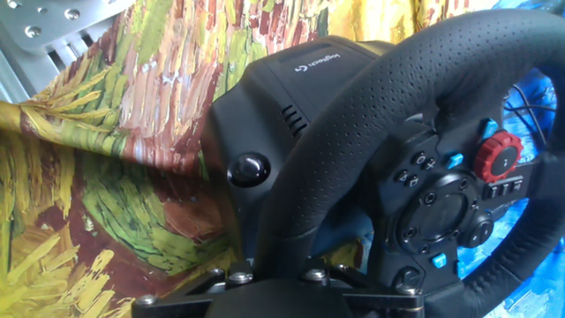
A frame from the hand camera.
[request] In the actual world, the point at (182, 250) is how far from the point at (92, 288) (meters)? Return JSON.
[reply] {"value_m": 0.087}
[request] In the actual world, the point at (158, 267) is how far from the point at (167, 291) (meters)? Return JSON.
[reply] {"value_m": 0.025}
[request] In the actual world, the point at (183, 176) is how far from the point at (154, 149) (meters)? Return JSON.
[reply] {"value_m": 0.042}
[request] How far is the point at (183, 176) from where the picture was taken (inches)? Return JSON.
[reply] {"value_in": 16.7}
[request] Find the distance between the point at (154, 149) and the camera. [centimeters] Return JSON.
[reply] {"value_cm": 42.4}
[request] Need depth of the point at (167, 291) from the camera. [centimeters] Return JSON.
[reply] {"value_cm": 38.4}
